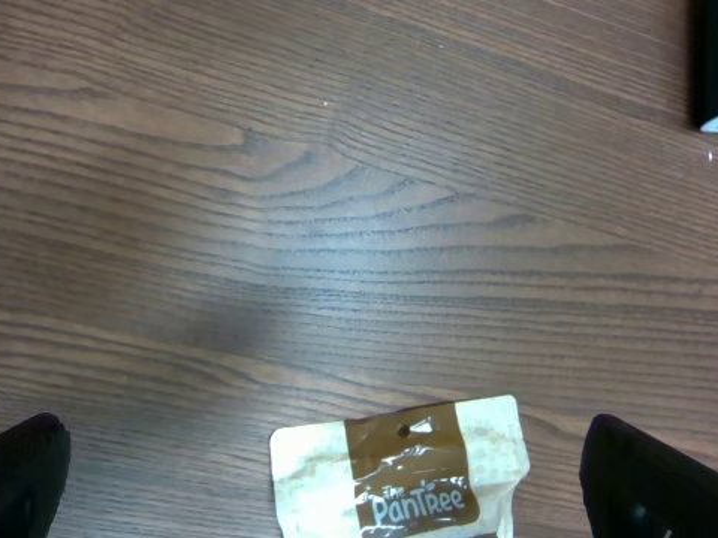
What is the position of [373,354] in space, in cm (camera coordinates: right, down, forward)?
(0.8, 5.1, 28.9)

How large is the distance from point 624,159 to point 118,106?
0.317 metres

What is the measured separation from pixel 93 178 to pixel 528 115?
0.858 ft

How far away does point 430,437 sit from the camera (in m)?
0.294

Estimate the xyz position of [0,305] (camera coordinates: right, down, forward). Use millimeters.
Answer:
(-183, 19, 231)

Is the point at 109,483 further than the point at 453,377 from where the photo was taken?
No

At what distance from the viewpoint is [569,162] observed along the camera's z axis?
326mm

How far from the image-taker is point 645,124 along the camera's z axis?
343 mm

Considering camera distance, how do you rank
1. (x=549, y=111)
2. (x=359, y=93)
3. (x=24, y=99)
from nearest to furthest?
(x=24, y=99) → (x=359, y=93) → (x=549, y=111)

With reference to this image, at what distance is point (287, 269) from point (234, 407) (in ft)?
0.271

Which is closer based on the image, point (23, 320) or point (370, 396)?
point (23, 320)

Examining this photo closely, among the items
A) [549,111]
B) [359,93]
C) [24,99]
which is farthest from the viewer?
[549,111]

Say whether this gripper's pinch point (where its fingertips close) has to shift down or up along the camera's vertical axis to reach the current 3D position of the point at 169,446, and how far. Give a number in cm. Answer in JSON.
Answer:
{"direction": "down", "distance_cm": 6.3}

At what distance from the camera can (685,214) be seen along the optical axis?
0.353 metres

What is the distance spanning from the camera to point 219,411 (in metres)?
0.264

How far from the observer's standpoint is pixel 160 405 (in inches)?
10.03

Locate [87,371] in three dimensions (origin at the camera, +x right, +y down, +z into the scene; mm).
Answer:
(-143, 54, 244)

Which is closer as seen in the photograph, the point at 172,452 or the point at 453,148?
the point at 172,452

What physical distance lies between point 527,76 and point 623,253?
0.133m

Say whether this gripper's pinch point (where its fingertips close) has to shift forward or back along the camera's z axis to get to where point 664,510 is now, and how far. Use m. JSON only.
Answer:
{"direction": "back", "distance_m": 0.024}

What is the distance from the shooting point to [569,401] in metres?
0.328

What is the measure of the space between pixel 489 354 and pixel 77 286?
0.798 feet

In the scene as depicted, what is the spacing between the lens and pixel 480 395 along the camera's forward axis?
1.017 ft

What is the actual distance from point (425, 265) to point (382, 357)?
0.202 ft

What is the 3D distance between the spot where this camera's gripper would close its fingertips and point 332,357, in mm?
189

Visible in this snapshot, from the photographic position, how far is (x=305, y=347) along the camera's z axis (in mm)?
278

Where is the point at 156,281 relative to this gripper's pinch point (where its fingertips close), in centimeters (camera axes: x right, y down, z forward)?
(-10.0, -2.7, 15.9)
